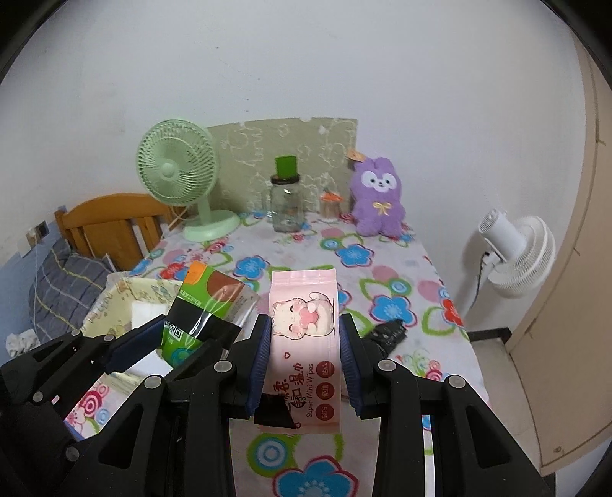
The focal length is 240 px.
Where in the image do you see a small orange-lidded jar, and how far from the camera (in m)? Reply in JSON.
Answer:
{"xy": [331, 205], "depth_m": 0.599}

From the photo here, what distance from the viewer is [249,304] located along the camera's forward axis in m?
0.144

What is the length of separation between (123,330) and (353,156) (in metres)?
0.647

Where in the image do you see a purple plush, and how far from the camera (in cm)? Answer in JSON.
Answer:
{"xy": [378, 203], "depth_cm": 53.8}

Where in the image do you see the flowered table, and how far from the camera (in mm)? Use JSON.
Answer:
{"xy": [382, 283], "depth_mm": 419}

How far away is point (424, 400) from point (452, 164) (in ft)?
2.409

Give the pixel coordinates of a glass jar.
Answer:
(287, 207)

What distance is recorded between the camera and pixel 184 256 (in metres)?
0.518

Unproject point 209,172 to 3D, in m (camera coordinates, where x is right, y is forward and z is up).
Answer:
(-0.207, 0.459, 0.196)

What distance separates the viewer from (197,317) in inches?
4.93

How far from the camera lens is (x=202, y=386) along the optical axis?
0.215 ft

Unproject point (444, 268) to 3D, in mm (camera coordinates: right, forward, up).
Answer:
(526, 775, -24)

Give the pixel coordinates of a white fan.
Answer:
[516, 252]

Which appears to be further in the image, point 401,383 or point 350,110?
point 350,110

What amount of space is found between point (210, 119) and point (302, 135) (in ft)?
0.919

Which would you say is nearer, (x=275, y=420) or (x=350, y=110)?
(x=275, y=420)

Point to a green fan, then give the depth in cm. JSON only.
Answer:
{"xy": [179, 172], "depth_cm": 43.2}

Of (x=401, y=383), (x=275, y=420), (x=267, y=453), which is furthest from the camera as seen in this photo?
(x=267, y=453)

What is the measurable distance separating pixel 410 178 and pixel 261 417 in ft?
2.284

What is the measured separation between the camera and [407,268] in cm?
45.3

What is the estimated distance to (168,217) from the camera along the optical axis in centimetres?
70.8

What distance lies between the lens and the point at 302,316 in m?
0.122

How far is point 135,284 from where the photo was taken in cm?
29.0
